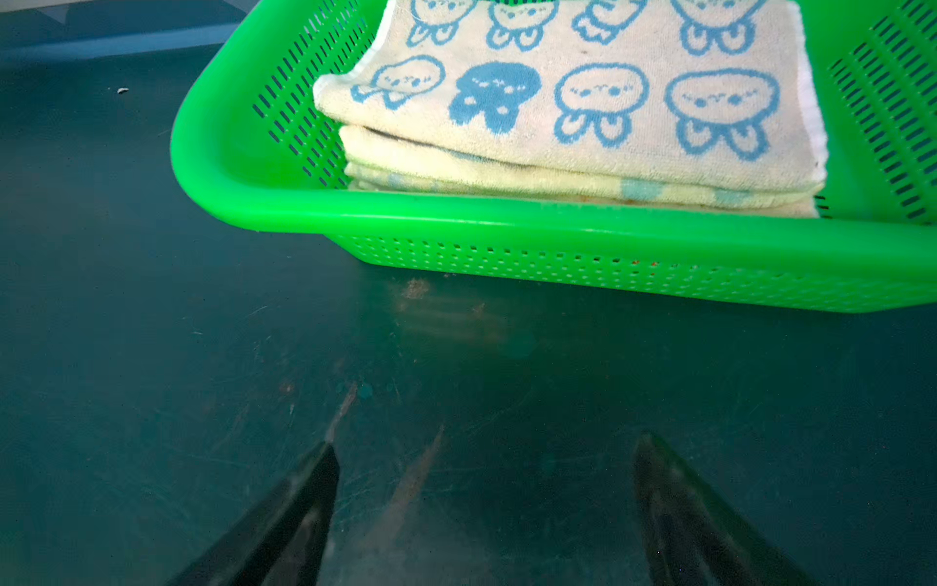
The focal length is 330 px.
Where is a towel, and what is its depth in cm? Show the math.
Location: (649, 90)
Endpoints: (314, 96), (815, 96)
Size in pixels = 815 − 314 = 501 px
Actual size ≈ 26.2 cm
Depth = focal length × actual size / size in pixels = 330 × 26.2 / 501 = 17.3 cm
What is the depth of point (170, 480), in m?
0.165
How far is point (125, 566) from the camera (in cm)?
15.0
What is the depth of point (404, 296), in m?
0.198
